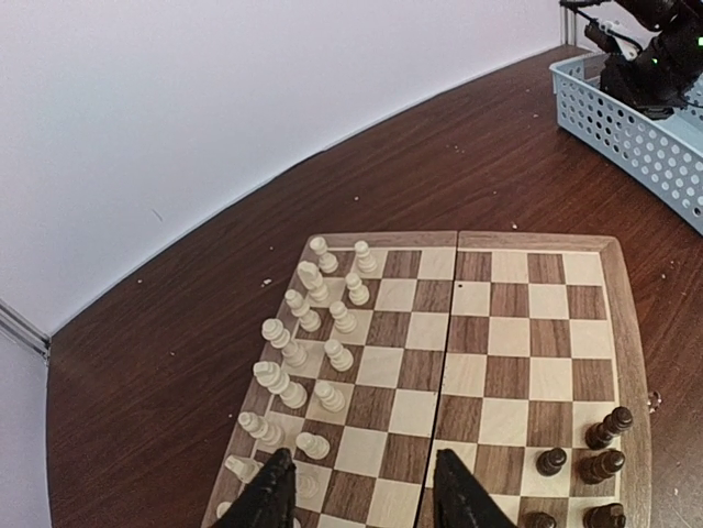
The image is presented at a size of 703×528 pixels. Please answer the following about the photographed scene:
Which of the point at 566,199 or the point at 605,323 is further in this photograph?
the point at 566,199

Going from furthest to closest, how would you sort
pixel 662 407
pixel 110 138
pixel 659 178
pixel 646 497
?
pixel 110 138, pixel 659 178, pixel 662 407, pixel 646 497

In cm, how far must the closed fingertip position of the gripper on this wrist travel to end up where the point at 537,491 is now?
14.7

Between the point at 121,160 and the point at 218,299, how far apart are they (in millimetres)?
239

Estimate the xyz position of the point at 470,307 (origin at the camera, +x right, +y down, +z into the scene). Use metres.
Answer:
(0.080, 0.024, 0.263)

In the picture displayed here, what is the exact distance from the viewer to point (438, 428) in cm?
21.5

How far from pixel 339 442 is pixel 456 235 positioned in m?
0.191

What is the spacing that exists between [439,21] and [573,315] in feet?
1.664

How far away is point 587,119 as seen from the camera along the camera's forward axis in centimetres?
35.1

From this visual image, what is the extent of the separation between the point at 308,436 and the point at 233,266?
0.248 meters

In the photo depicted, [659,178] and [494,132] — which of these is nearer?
[659,178]

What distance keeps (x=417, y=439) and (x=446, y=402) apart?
3.0cm

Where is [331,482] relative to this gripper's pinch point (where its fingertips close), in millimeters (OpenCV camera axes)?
(-20, 78, 116)

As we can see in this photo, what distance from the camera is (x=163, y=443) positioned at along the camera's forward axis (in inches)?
11.03

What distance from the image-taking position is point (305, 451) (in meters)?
0.210

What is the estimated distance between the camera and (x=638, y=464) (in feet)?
0.526

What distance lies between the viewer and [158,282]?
1.398 feet

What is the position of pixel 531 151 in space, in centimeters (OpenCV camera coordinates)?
(20.3, -14.8, 39.6)

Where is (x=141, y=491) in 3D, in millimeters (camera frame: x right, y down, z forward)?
(-198, 194, 253)

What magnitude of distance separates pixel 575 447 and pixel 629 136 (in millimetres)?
314

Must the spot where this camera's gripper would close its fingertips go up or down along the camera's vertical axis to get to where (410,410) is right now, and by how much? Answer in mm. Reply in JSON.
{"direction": "down", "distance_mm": 35}

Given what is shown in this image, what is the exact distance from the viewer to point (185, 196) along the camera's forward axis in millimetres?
477

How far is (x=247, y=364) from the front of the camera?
314 millimetres

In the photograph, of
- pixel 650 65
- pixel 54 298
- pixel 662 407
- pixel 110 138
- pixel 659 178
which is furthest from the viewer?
pixel 54 298

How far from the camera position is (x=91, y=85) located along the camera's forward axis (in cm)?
32.3

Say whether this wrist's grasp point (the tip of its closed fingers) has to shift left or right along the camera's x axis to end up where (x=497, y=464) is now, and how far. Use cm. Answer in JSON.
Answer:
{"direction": "right", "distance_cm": 7.9}

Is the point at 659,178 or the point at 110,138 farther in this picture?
the point at 110,138
